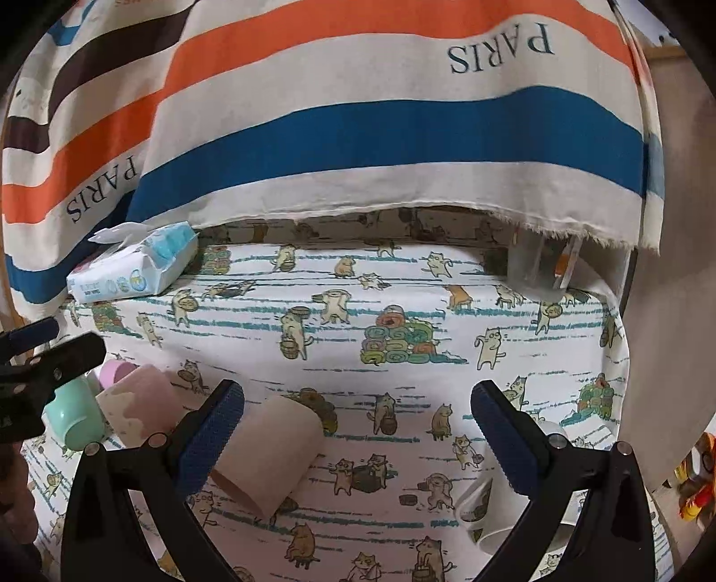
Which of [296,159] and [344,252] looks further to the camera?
[344,252]

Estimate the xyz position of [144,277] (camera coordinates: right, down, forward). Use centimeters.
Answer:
(-23.5, -2.7, 23.5)

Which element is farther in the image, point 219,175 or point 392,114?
point 219,175

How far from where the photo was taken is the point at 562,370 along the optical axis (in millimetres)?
263

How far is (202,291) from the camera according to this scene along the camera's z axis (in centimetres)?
26.3

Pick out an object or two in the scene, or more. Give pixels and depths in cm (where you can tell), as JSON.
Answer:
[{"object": "clear container", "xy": [542, 269]}, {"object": "beige cup", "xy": [271, 453], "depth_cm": 18.7}, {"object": "white mug", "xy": [486, 505]}]

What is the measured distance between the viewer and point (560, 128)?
0.415ft

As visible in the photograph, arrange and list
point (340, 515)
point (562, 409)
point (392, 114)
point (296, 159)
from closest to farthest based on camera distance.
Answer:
point (340, 515)
point (392, 114)
point (296, 159)
point (562, 409)

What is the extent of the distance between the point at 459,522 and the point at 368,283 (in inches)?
9.70

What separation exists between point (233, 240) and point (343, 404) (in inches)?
10.91

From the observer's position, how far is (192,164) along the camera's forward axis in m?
0.249

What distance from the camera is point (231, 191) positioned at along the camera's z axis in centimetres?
27.8

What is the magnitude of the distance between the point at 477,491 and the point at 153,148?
49.7 cm

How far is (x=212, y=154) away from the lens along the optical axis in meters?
0.247

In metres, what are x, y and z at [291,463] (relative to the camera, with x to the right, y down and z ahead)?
(-0.056, 0.137, 0.199)

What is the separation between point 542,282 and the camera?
228 millimetres

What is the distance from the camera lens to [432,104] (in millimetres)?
202

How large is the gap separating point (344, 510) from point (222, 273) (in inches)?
11.75
